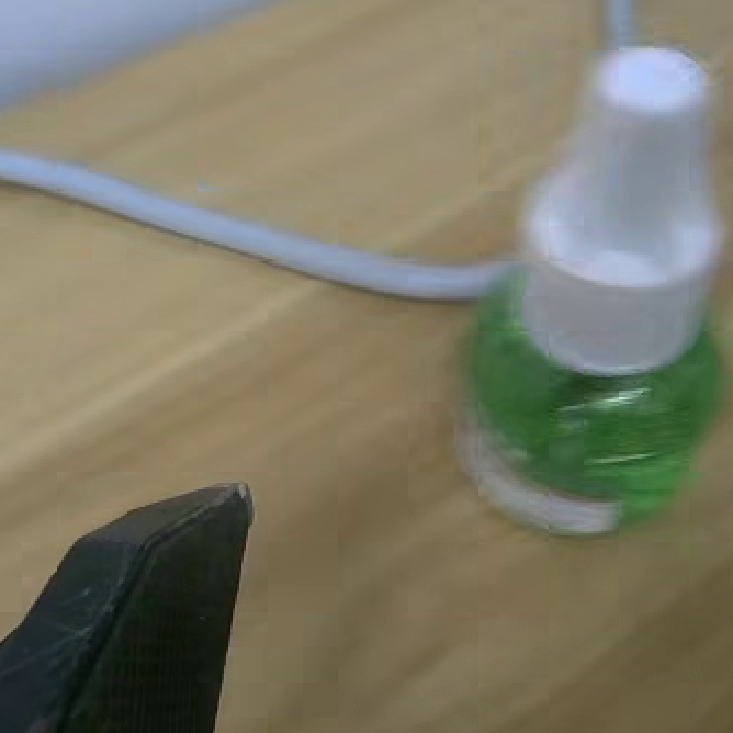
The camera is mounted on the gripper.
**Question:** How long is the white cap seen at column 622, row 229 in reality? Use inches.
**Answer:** Maybe 1.7 in.

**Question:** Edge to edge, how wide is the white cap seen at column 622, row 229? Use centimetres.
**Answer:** 2.5 cm, roughly.

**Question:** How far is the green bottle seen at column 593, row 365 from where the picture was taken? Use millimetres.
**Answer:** Somewhere near 125 mm.

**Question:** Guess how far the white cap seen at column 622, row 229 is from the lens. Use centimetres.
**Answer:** Around 10.9 cm.

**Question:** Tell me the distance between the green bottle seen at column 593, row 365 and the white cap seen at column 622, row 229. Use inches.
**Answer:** Just about 0.9 in.

